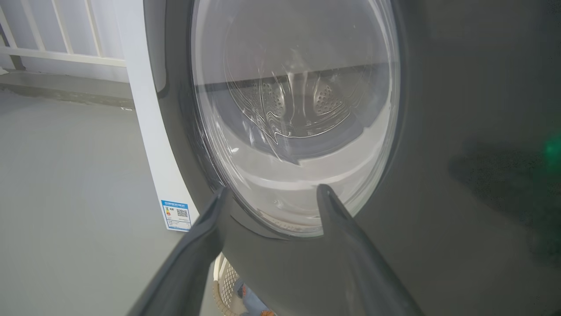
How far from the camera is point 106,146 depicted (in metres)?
0.890

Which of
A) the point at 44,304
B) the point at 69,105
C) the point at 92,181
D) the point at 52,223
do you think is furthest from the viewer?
the point at 69,105

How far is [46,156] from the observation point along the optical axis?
2.552ft

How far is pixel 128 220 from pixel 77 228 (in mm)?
123

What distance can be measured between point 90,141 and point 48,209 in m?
0.392

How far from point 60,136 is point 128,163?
0.390m

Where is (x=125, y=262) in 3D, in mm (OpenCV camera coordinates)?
(-372, 262, 510)

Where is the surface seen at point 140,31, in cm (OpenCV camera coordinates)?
(-21.2, -18.9, 32.2)

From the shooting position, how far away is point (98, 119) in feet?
3.358

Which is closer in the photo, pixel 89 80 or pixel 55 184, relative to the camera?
pixel 55 184

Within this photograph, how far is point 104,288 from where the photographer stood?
0.456 metres

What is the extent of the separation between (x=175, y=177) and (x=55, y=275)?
1.163 feet

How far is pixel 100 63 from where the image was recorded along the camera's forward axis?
1040 mm

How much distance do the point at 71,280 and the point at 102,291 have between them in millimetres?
80

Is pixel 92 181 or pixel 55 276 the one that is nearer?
pixel 55 276

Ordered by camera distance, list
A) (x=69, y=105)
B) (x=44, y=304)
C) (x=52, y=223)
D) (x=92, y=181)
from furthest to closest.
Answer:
(x=69, y=105) → (x=92, y=181) → (x=52, y=223) → (x=44, y=304)

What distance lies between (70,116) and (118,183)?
63.2 centimetres

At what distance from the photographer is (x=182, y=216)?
53.8 cm

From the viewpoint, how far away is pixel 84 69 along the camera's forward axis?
106.2cm

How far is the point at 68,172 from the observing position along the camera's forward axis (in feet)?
2.402

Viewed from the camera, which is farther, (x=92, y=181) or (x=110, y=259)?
(x=92, y=181)

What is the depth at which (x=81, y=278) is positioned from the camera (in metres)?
0.463

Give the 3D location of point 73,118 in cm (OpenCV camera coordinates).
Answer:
(-100.3, -17.6, 101.5)
